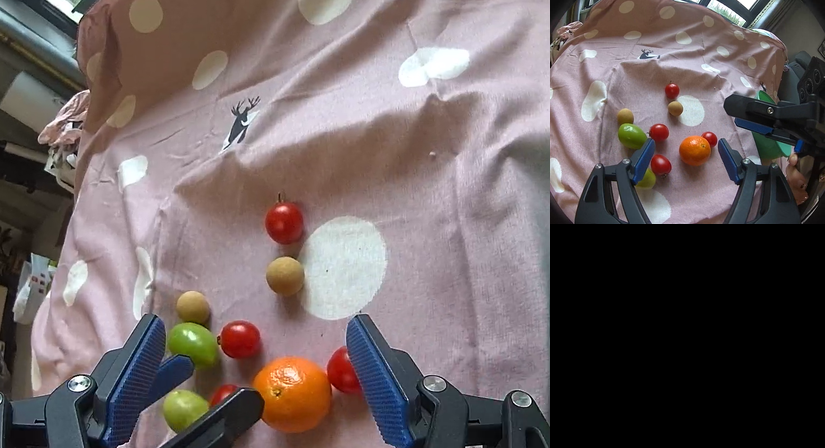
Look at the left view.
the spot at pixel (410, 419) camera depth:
2.5 in
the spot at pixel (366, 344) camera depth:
3.8 in
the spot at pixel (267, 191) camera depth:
10.0 in
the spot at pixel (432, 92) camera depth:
7.4 in
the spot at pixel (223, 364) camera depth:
8.9 in
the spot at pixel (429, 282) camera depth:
6.7 in
